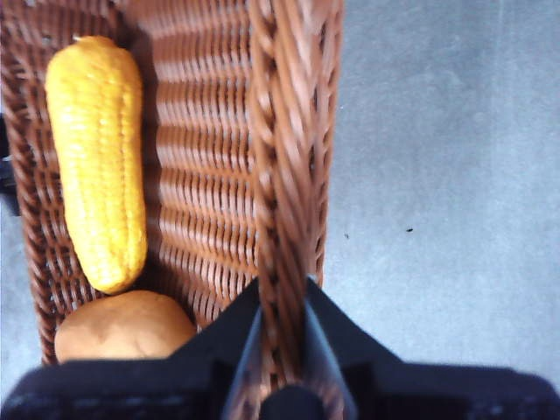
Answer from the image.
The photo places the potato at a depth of 19.2 centimeters.
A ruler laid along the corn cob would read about 13.0 centimeters.
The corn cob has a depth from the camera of 19.4 centimeters.
